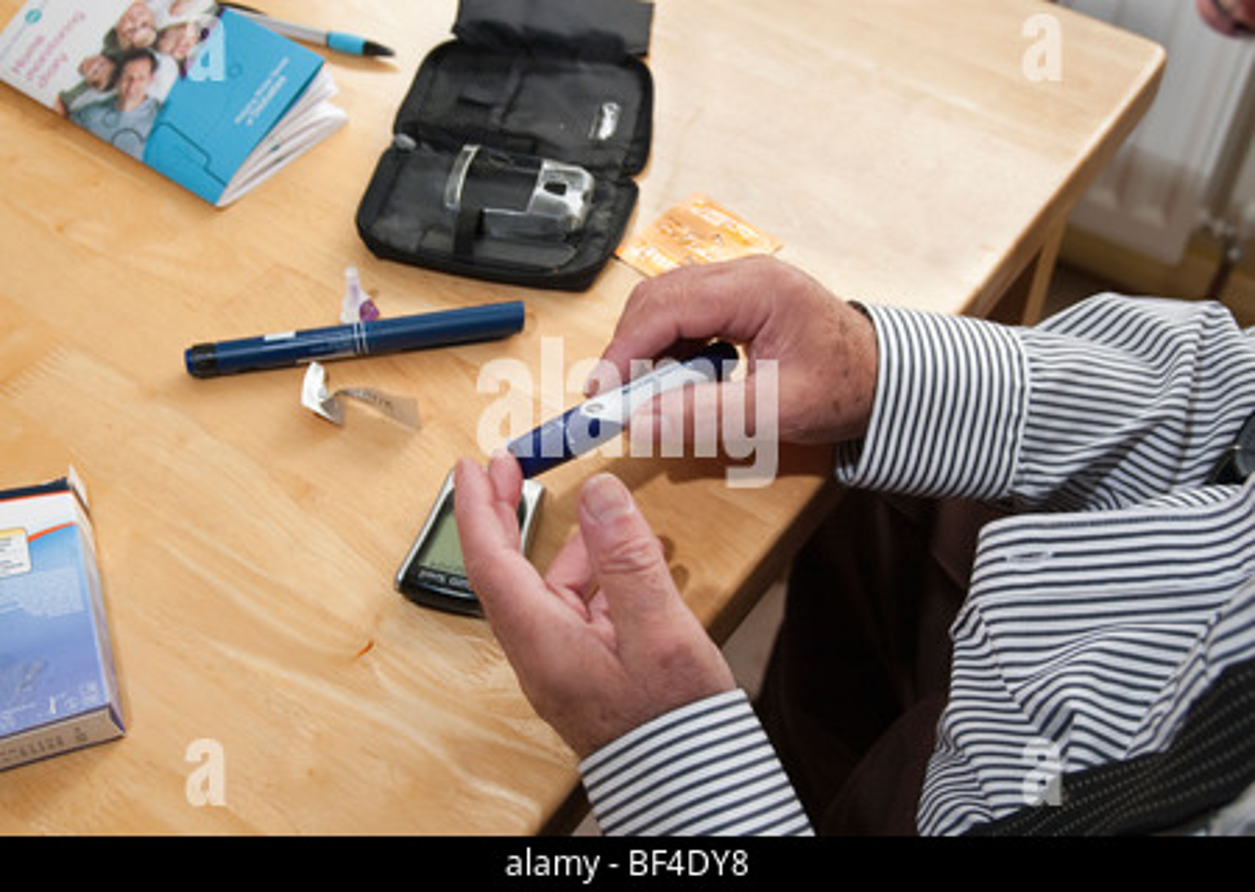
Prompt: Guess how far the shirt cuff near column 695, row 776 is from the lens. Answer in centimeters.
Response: Approximately 74.4cm

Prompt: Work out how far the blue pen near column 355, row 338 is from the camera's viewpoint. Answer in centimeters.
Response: Approximately 86.5cm

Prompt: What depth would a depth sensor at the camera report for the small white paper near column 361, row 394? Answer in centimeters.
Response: Approximately 85.1cm

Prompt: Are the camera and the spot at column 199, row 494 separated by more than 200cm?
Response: Nope

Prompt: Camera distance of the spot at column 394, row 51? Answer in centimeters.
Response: Approximately 101.7cm

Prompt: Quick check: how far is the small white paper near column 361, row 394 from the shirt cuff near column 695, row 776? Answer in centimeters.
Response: Approximately 24.3cm

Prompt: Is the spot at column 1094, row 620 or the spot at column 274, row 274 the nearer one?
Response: The spot at column 1094, row 620

